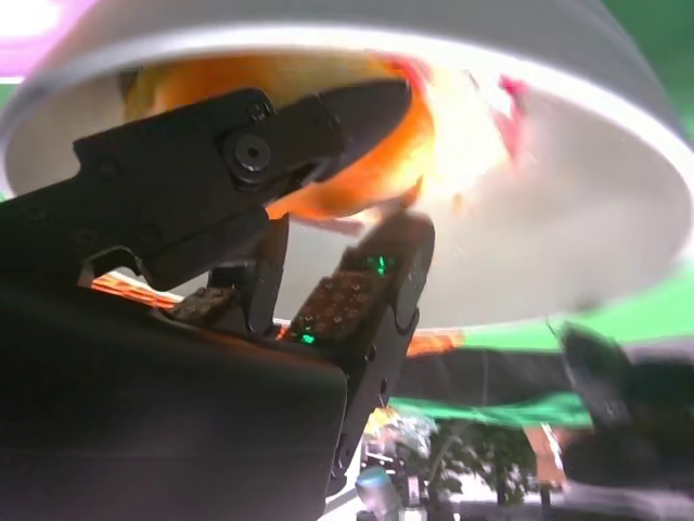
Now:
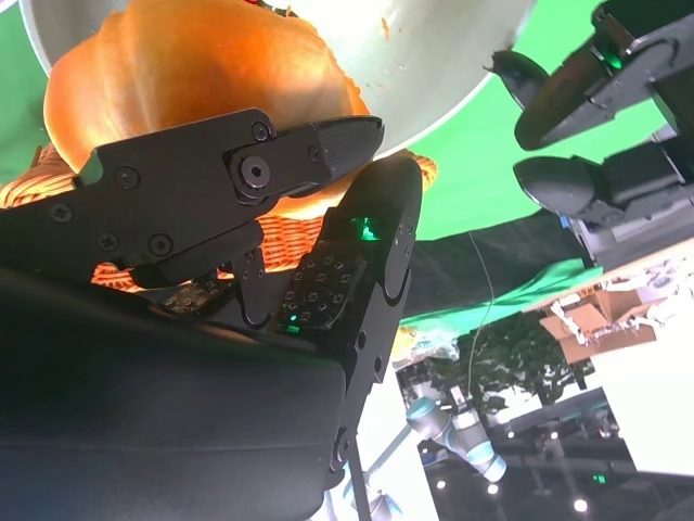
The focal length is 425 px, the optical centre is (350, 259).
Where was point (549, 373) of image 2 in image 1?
[515, 474]
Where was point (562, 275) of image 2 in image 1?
[561, 406]
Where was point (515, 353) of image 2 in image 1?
[489, 441]
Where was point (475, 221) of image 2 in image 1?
[490, 340]
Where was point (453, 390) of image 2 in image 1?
[411, 480]
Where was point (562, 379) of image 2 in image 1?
[526, 484]
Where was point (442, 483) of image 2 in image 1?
out of view
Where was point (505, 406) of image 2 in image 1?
[460, 491]
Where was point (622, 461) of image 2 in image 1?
out of view
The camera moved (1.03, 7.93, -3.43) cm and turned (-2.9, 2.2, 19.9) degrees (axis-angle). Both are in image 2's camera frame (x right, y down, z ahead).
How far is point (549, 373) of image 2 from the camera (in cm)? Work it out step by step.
Same point in image 1: (515, 474)
Lens distortion: small
Without the rotation = (515, 474) rotated by (2.9, -2.2, -19.9) degrees = (551, 382)
Disparity in y = 382 − 373 = 9 px, too small to triangulate
Estimated depth ≈ 405.2 cm
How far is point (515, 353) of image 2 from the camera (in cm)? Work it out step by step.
Same point in image 1: (489, 441)
Lens distortion: small
Without the rotation = (489, 441) rotated by (2.9, -2.2, -19.9) degrees = (517, 361)
Disparity in y = 361 − 353 = 8 px, too small to triangulate
Estimated depth ≈ 417.0 cm
